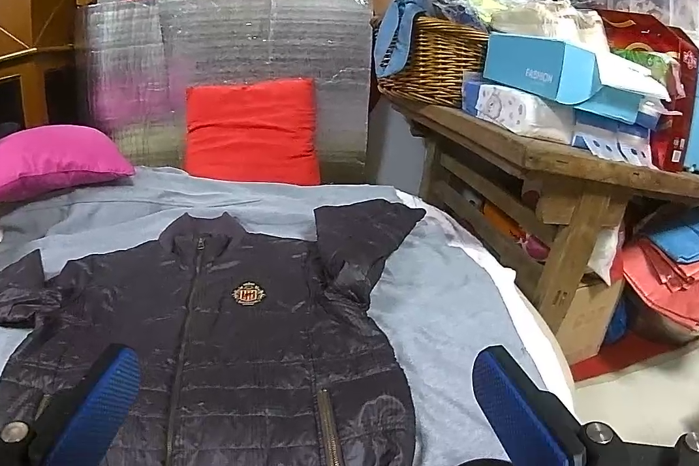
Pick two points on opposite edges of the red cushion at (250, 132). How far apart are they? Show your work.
Physical size ≈ 40.2 cm
Edges: (186, 132), (316, 132)
Apparent size = 316 - 186 = 130 px
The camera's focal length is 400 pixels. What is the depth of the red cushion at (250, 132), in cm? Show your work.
Distance from the camera = focal length · physical size / apparent size = 400 · 40.2 / 130 = 123.7 cm
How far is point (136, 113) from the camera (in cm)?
124.4
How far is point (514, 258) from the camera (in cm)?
97.4
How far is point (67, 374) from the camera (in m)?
0.418
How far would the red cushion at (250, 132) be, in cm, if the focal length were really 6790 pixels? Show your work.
Distance from the camera = focal length · physical size / apparent size = 6790 · 40.2 / 130 = 2099.7 cm
